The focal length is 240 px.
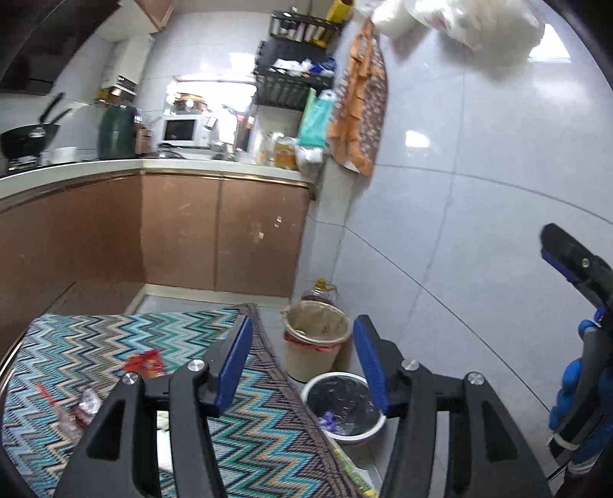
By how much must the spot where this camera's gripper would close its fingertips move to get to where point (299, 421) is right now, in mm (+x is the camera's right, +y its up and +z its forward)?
(-6, -220, 171)

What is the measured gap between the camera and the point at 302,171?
1.074 m

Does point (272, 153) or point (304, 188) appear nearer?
point (304, 188)

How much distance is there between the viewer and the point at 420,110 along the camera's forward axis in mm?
556

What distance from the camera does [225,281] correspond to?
4.226ft

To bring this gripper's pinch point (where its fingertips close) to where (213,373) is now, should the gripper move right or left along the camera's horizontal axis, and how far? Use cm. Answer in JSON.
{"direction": "left", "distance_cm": 3.2}

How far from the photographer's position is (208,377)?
0.071 m

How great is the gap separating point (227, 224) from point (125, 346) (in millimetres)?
897

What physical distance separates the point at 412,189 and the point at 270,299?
3.374 feet

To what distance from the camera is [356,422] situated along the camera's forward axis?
0.628 meters

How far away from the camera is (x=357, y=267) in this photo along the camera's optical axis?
93.7 cm

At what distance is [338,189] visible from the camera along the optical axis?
3.363 ft

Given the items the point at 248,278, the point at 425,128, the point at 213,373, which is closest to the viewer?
the point at 213,373

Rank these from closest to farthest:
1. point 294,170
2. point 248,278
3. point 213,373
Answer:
point 213,373
point 294,170
point 248,278

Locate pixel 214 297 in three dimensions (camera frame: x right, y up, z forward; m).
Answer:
(-0.525, -0.233, 1.309)

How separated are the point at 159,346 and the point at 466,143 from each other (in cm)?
80.2

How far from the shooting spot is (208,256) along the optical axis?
1211mm

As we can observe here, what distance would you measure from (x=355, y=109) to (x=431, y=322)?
0.829 metres

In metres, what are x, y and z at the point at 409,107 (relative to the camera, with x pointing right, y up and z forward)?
(0.352, 0.497, 0.606)

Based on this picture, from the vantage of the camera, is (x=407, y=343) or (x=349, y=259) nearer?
(x=407, y=343)

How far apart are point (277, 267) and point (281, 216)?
29.7 cm

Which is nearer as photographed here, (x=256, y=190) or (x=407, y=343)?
(x=407, y=343)

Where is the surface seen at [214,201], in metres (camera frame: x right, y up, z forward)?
(-0.449, 0.283, 1.109)

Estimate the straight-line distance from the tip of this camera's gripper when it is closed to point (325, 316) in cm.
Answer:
92.7

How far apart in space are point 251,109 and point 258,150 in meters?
0.332

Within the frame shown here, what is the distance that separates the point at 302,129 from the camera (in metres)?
0.918

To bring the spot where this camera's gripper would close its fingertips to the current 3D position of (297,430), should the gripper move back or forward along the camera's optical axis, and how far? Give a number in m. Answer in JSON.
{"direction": "forward", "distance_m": 0.155}
